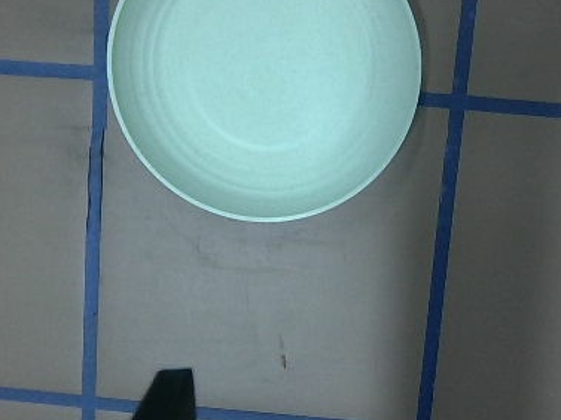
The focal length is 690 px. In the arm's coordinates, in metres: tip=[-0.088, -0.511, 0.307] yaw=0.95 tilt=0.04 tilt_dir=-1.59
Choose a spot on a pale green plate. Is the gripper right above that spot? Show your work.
Pale green plate: at (265, 40)
Going straight down, the gripper lands at: (380, 168)
Gap right in the picture ≈ -0.076 m
Gap up in the picture ≈ 0.082 m
Picture right, in the arm's axes = (cos(yaw), sin(yaw)) = (cos(0.95), sin(0.95)) = (0.582, 0.813)
Picture up, in the arm's axes = (-sin(yaw), cos(yaw)) = (-0.813, 0.582)
Move = gap right × picture right + gap up × picture up = -0.076 × (0.582, 0.813) + 0.082 × (-0.813, 0.582) = (-0.111, -0.014) m
New position = tip + move = (-0.088, -0.511) + (-0.111, -0.014) = (-0.199, -0.525) m
Distance to move = √((-0.111)² + (-0.014)²) = 0.112 m
Lined up (within 0.02 m)? 0.112 ≥ 0.02, so no
